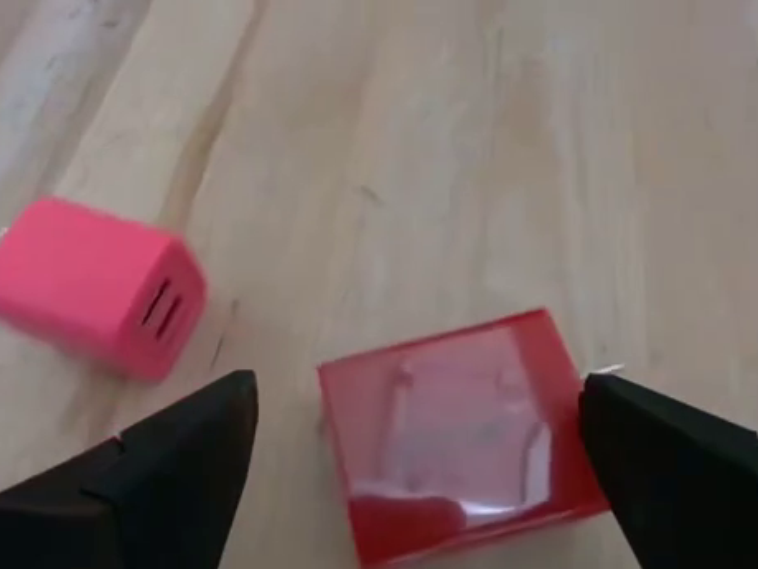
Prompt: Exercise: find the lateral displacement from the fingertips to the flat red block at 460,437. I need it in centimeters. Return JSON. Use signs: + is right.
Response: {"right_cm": 1}

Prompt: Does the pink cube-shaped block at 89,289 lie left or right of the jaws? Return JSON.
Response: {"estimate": "left"}

